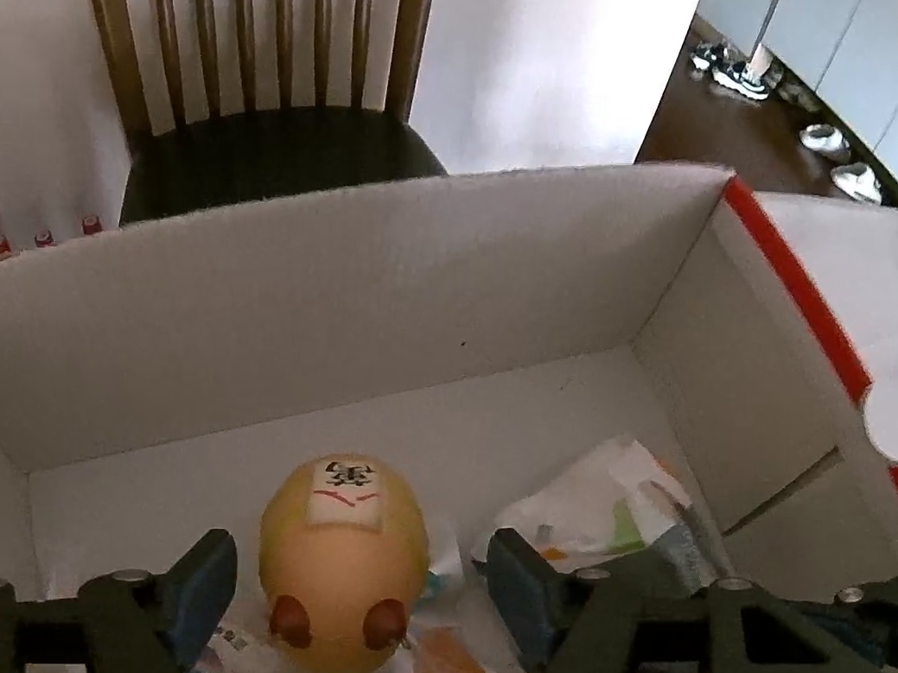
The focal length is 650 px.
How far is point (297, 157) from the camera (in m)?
0.84
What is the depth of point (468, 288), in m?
0.21
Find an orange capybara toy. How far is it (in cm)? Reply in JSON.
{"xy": [342, 536], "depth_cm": 14.8}
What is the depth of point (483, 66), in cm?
96.6
